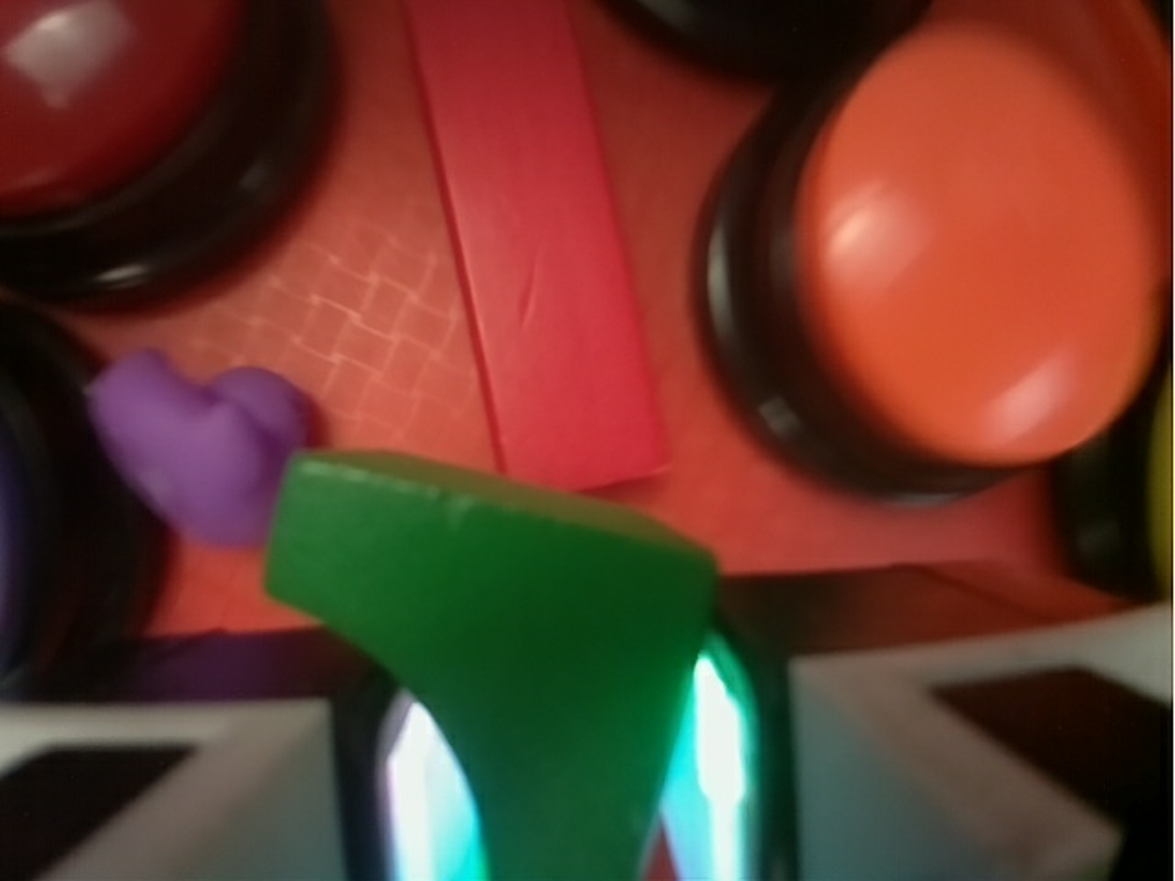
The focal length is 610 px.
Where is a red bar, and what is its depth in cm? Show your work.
Pixel: (516, 142)
Endpoints: (457, 253), (613, 220)
Size in the image = sqrt((613 - 457)^2 + (253 - 220)^2) = 159 px
Actual size: about 2.7 cm
Depth = focal length * actual size / size in the image = 610 * 2.7 / 159 = 10.4 cm
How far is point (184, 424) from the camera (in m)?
0.085
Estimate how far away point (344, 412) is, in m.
0.111
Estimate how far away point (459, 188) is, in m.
0.099
